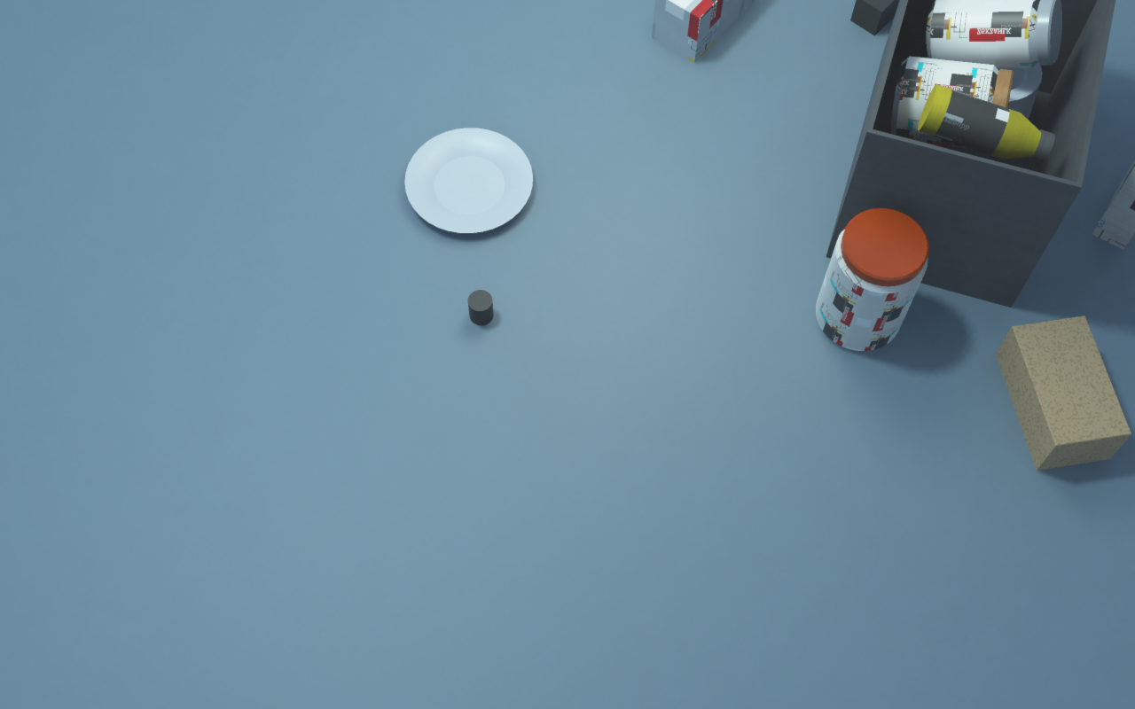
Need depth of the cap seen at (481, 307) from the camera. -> 4.6 feet.
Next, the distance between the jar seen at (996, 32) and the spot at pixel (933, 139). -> 0.4 feet.
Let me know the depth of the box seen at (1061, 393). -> 4.4 feet.
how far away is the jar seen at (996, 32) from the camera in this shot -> 4.5 feet.
